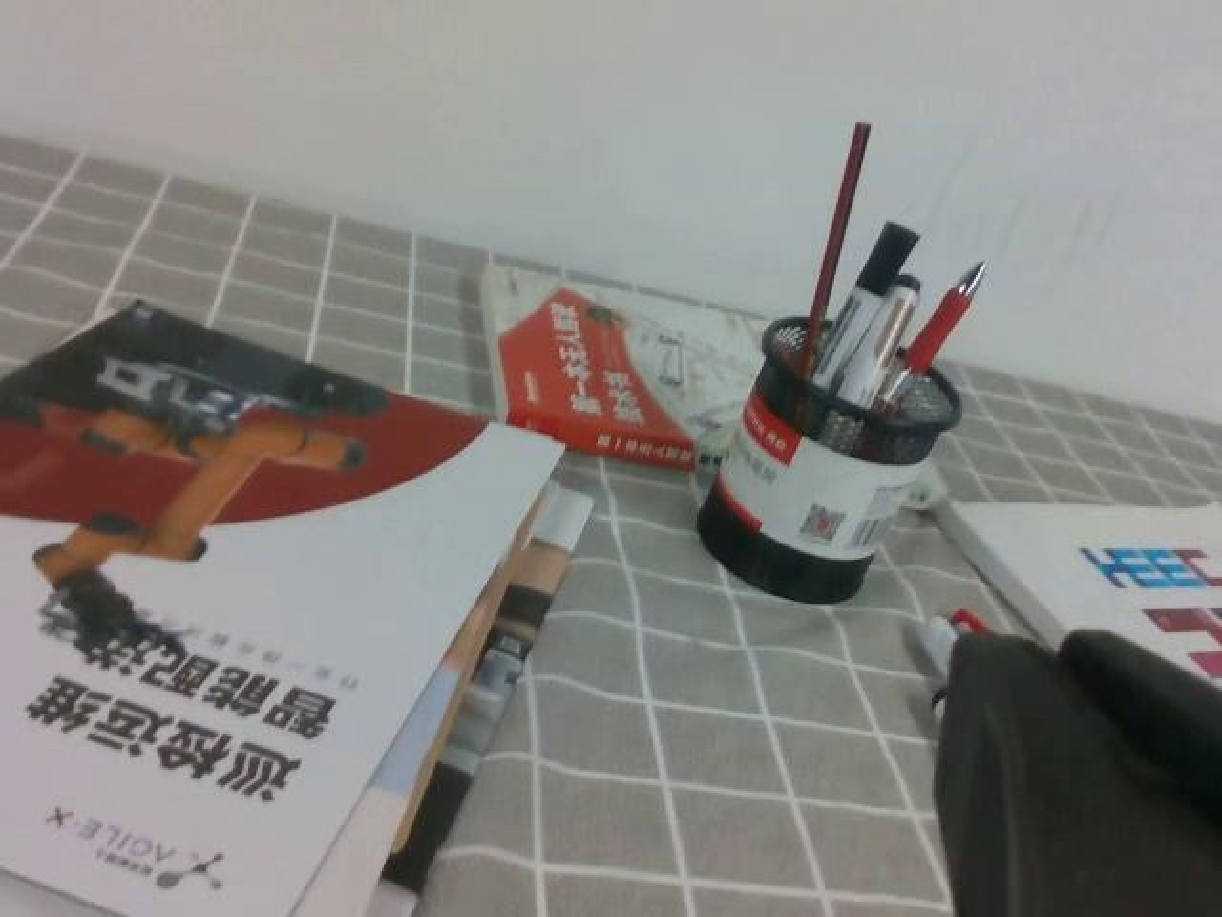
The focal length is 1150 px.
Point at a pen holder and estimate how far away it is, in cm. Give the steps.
Pixel: (816, 472)
Opposite edges: (733, 435), (902, 500)
Apparent size = √((902 − 733)² + (500 − 435)²) = 181 px
Actual size ≈ 7.7 cm
Depth = focal length × actual size / apparent size = 1150 × 7.7 / 181 = 48.9 cm
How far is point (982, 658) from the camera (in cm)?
10.8
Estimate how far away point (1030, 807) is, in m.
0.082
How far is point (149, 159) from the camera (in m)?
0.702
